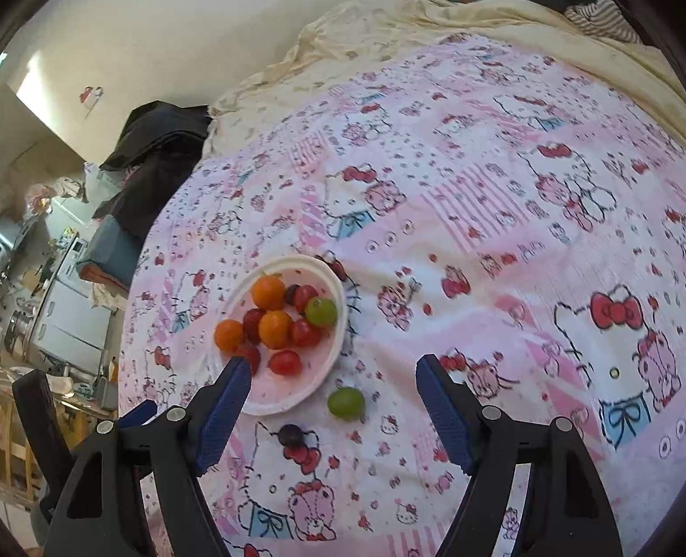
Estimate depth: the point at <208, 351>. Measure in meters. Roughly 0.319 meters.
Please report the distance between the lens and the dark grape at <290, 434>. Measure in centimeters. The camera is 23.3 centimeters from the dark grape at <290, 434>.
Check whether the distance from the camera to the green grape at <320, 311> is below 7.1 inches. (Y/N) N
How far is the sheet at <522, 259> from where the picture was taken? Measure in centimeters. It's about 20.2 centimeters away.
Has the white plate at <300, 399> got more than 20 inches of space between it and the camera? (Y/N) N
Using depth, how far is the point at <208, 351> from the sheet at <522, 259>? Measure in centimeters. Roughly 37.1 centimeters in a straight line.
